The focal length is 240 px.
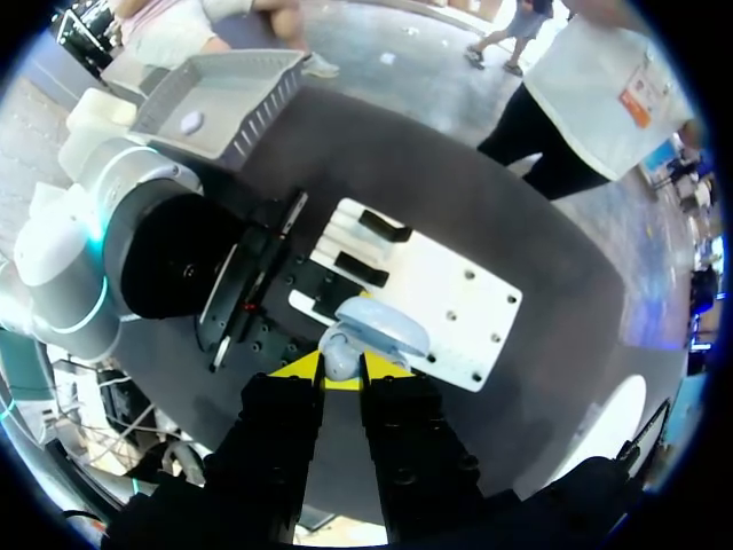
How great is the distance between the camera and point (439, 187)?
0.32 meters

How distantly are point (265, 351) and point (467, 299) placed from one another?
0.26m

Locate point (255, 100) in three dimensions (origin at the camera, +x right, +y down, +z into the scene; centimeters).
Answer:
(-13.3, -23.2, 25.8)

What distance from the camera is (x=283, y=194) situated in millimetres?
321

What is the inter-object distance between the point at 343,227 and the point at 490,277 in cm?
21.0

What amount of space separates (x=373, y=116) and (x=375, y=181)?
4.87 inches

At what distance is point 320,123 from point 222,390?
43.9 cm

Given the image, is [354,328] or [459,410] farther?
[459,410]

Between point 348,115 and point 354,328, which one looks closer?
point 354,328

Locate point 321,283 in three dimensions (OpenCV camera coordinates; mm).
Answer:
(-18, 9, 137)

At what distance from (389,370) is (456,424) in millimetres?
284

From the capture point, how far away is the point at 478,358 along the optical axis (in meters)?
0.28

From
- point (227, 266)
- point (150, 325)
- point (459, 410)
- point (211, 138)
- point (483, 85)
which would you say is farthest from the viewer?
point (483, 85)

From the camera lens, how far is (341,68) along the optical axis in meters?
1.18

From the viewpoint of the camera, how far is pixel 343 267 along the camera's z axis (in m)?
0.28

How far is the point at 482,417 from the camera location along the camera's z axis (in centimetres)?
27.4

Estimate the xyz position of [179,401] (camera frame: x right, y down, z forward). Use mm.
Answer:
(-300, 233, 292)

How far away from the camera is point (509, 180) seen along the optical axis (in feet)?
1.03

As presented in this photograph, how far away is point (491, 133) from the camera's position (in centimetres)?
65.7

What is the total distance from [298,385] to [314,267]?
0.07 metres

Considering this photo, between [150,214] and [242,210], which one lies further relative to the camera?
[242,210]

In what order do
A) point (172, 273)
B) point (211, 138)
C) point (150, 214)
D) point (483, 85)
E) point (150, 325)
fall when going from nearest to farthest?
point (150, 214)
point (172, 273)
point (150, 325)
point (211, 138)
point (483, 85)

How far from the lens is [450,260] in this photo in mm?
297
